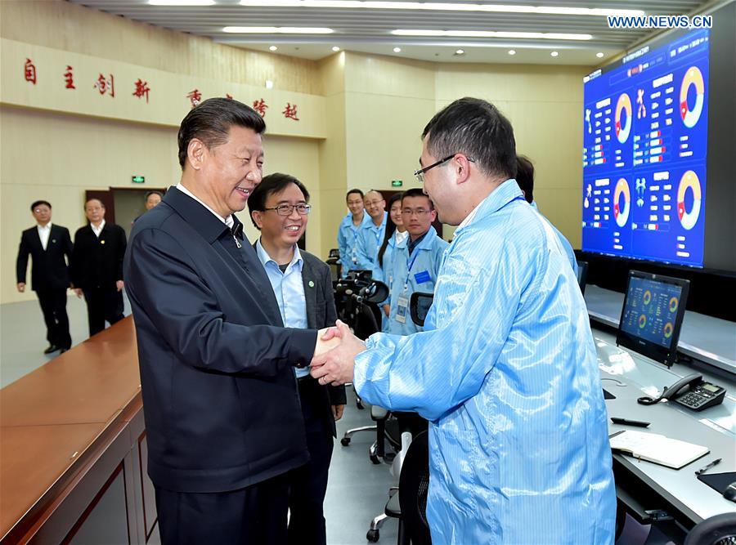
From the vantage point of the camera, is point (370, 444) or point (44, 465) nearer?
point (44, 465)

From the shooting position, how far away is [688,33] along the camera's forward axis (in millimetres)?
5273

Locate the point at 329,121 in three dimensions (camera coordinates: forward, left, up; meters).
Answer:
(11.41, 0.79, 3.14)

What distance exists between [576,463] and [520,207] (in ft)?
1.75

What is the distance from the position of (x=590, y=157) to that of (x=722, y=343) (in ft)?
12.5

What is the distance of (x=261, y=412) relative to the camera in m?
1.34

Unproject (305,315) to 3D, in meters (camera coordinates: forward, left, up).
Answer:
(2.13, 0.24, -0.17)

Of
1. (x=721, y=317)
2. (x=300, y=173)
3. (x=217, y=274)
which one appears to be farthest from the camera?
(x=300, y=173)

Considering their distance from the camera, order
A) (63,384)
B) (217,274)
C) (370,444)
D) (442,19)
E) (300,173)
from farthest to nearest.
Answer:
(300,173)
(442,19)
(370,444)
(63,384)
(217,274)

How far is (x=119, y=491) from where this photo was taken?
1.93 metres

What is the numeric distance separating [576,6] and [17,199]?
361 inches

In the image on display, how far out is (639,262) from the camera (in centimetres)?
706

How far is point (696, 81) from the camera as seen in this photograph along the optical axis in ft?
17.4

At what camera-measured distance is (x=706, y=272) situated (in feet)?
18.1

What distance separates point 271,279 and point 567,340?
49.9 inches

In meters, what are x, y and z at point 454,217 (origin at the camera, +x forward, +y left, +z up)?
(1.26, -0.20, 0.13)

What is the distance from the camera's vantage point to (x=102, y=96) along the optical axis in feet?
28.4

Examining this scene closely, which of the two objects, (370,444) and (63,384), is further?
(370,444)

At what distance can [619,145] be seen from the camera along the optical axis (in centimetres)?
635

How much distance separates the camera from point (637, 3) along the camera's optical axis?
874 cm

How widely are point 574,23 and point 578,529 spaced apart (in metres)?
10.1

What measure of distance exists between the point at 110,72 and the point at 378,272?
614 centimetres

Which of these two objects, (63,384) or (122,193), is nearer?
(63,384)
